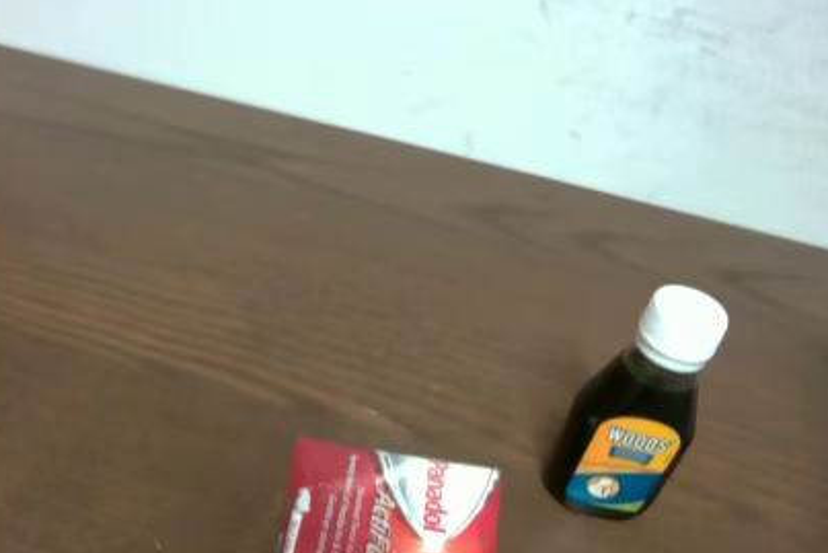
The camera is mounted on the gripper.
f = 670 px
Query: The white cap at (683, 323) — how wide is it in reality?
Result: ~2.9 centimetres
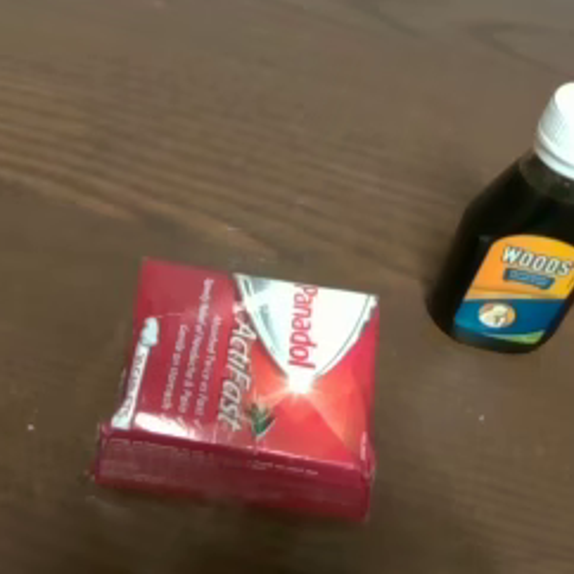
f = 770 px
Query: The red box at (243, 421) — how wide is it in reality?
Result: ~7.6 centimetres
